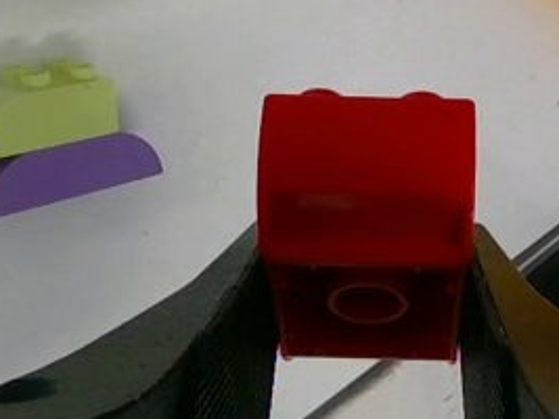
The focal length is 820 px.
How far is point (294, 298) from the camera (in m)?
0.13
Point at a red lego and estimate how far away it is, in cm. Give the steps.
Position in the image: (367, 181)
Edge pixels: (259, 223), (473, 227)
Size in the image = sqrt((473 - 259)^2 + (227 - 223)^2) = 214 px
Real size: about 3.0 cm
Depth = focal length * real size / size in the image = 820 * 3.0 / 214 = 11.5 cm
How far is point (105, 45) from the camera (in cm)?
30.8
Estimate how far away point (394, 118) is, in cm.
11.6
